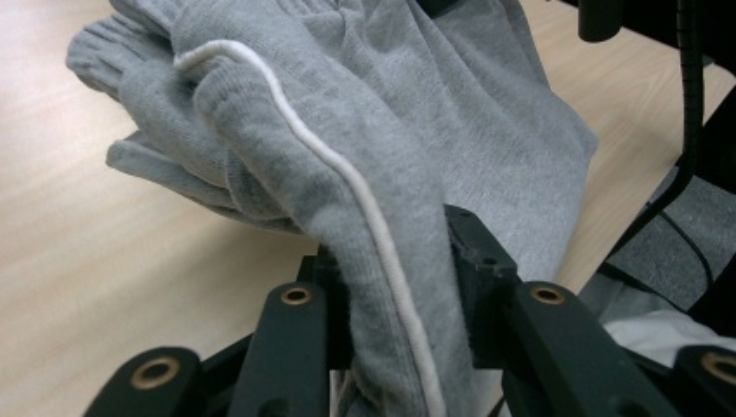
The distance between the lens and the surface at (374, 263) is 7.2 centimeters.
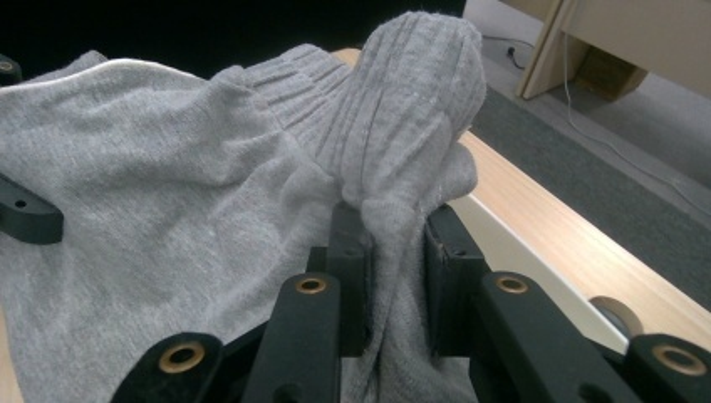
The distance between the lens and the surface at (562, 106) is 161.1 centimeters.
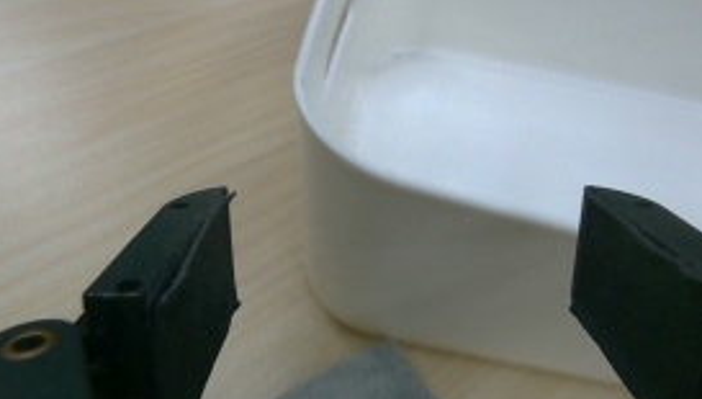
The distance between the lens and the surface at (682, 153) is 28.9 centimeters.
